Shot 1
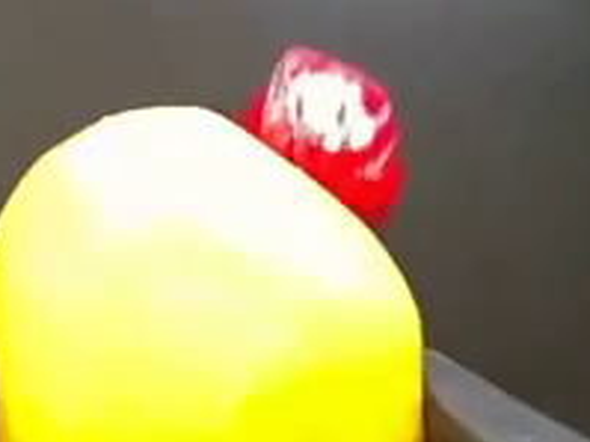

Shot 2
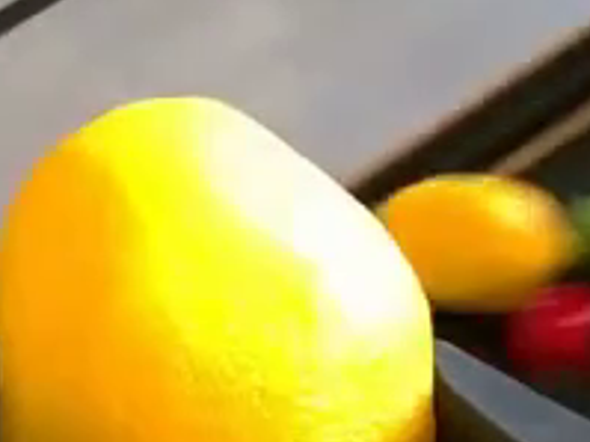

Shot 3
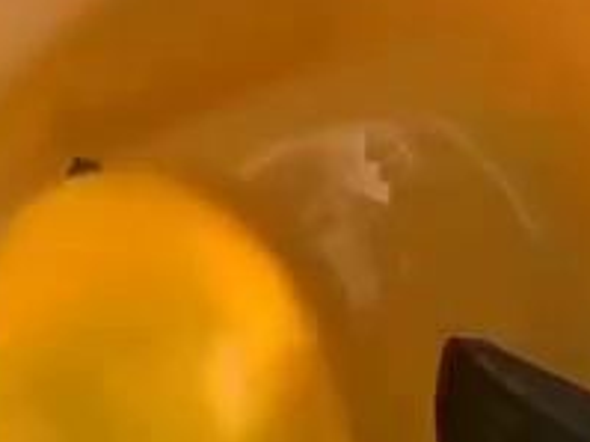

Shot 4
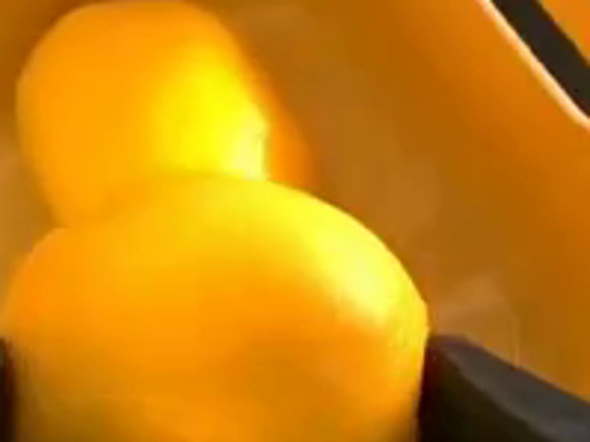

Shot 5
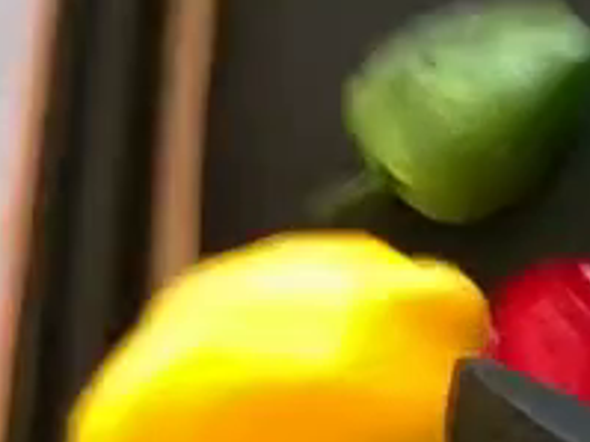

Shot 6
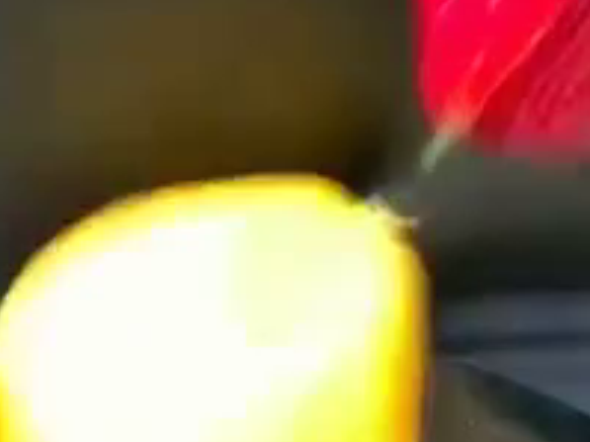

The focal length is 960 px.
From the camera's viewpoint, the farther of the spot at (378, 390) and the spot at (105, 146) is the spot at (105, 146).
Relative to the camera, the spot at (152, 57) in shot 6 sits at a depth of 11.6 centimeters.
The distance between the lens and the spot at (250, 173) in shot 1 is 9.5 centimeters.
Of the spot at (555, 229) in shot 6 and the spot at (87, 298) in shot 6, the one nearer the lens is the spot at (87, 298) in shot 6.
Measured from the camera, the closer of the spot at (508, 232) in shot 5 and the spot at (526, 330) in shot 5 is the spot at (526, 330) in shot 5.
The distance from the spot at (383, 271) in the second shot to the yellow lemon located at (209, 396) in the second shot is 2.4 centimeters.
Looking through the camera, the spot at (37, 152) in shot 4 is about 17.7 centimeters away.
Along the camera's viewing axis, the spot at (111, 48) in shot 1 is 17.1 centimeters out.
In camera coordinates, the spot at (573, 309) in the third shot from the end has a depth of 17.5 centimeters.
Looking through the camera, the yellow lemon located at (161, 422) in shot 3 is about 11.6 centimeters away.
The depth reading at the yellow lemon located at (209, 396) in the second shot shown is 8.4 centimeters.
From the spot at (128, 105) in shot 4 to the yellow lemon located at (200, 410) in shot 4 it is 8.9 centimeters.
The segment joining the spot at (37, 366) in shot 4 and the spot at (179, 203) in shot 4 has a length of 2.2 centimeters.
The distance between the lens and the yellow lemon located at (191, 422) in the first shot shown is 8.1 centimeters.
